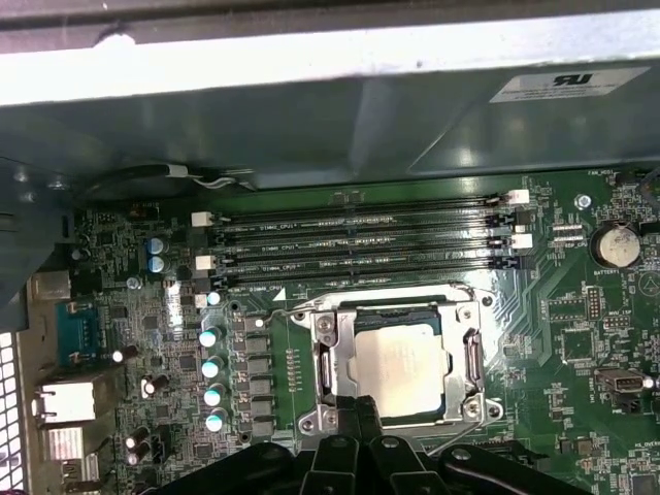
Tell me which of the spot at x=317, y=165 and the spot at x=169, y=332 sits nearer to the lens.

the spot at x=317, y=165

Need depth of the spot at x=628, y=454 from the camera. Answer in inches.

8.1 inches

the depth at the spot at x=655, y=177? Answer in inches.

8.0 inches

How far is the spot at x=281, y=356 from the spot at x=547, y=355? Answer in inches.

5.3 inches

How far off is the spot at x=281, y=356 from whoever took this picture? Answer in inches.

8.0 inches

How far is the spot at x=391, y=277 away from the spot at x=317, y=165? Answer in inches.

2.7 inches

